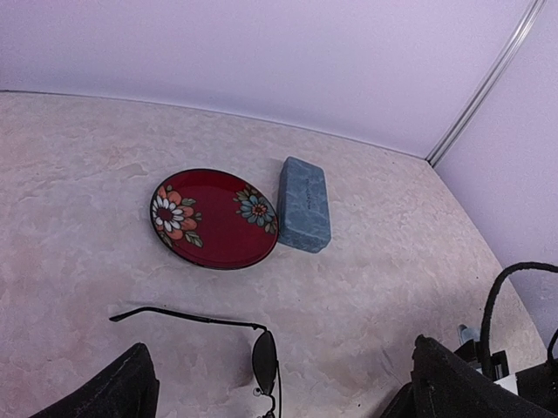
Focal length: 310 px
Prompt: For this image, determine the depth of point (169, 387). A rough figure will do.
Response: 226 millimeters

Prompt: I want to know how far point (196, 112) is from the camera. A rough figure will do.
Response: 540 millimeters

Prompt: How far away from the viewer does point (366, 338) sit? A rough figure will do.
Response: 340 millimeters

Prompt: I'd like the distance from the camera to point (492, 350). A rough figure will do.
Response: 399 millimeters

